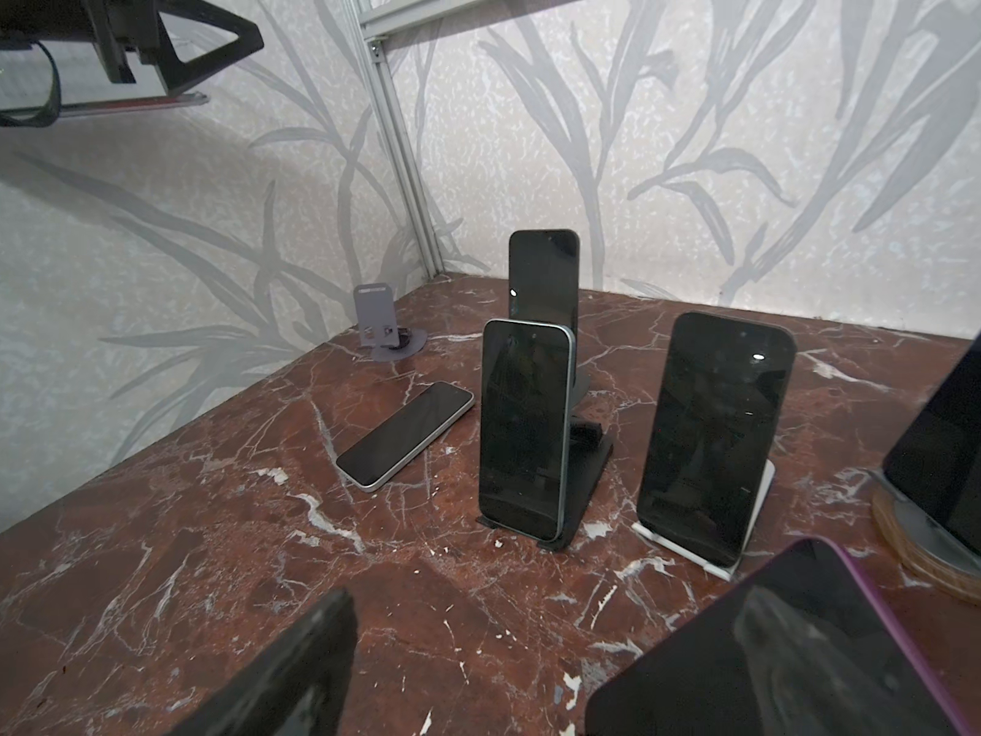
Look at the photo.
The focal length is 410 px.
**Question:** Is a small leftward camera yaw a good way to centre the phone near <765, 657>? Return JSON.
**Answer:** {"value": "no"}

**Question:** Sorting detections by x descending, would the phone near <765, 657> come before or after an object sitting exactly at the image centre? Return JSON.
**Answer:** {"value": "before"}

